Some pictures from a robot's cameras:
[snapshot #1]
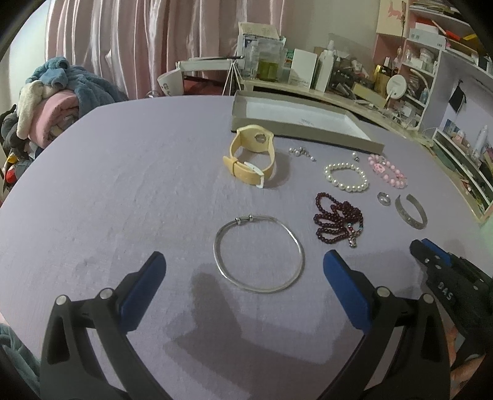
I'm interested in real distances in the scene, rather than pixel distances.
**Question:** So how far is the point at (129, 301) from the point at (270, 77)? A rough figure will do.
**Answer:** 0.87m

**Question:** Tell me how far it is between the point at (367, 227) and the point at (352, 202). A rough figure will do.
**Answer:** 0.04m

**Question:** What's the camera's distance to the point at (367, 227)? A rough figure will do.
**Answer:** 0.18m

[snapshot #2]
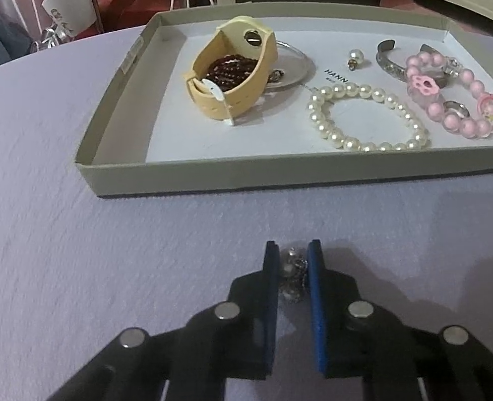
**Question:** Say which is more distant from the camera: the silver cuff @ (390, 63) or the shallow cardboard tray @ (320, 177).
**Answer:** The silver cuff

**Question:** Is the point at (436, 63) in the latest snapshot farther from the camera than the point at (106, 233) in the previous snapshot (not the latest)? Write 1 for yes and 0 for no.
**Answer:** 1

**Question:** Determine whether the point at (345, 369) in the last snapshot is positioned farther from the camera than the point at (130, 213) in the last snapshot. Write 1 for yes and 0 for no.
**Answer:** 0

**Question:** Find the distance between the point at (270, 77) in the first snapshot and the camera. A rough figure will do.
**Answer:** 0.69m

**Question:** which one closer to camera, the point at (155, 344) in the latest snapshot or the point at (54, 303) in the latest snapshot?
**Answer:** The point at (155, 344) in the latest snapshot

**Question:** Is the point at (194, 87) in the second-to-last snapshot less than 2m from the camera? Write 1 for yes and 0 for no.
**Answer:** 1

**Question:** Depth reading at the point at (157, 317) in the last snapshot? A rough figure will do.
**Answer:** 0.12m

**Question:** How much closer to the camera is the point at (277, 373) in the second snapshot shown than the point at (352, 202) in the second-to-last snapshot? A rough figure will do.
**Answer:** 0.10m

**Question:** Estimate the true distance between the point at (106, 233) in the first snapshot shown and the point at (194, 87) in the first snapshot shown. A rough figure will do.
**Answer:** 0.75m

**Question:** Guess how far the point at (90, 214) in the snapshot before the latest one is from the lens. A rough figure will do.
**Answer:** 0.15m

